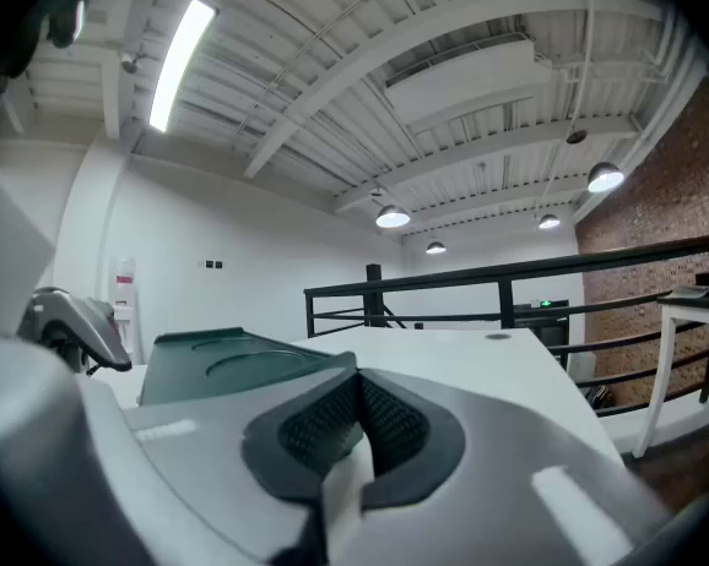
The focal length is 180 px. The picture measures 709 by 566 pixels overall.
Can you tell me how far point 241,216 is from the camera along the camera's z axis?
2.198m

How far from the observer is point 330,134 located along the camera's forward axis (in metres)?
1.881

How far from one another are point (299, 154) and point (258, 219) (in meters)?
1.076

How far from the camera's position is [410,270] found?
534.5 cm

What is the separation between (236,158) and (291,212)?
45.01 inches

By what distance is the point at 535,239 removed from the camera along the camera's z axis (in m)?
3.335

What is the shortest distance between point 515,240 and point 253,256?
556.6 cm

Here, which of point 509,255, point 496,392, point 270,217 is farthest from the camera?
point 509,255

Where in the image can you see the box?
(237, 365)

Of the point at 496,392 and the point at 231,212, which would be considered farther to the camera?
the point at 231,212

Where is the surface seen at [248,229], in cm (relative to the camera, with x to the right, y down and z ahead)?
(-142.9, -71.1, 226.6)

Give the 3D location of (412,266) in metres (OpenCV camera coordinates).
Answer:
(1.731, -0.495, 5.325)

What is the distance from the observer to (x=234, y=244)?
6.965ft

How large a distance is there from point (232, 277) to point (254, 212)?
3.144 ft

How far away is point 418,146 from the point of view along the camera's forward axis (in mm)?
2093

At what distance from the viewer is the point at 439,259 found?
15.778ft

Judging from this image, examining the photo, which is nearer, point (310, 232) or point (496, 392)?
point (496, 392)

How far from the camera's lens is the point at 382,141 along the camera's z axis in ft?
6.752
